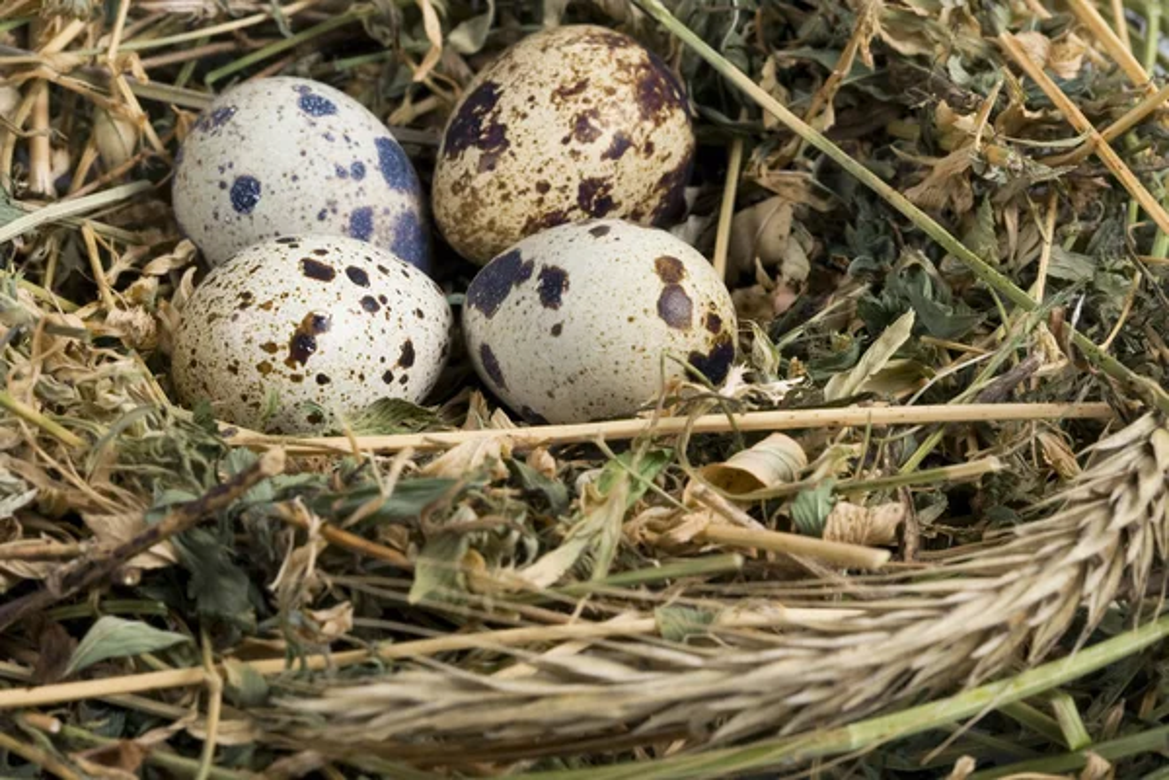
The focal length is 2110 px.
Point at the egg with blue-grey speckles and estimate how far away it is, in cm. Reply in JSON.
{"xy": [310, 334], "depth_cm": 25.1}
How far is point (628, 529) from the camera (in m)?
0.223
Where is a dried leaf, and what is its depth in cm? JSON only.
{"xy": [119, 642], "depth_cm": 21.1}
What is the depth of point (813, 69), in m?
0.289
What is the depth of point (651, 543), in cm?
22.4
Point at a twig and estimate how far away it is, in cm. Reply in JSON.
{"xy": [700, 428], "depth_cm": 23.6}
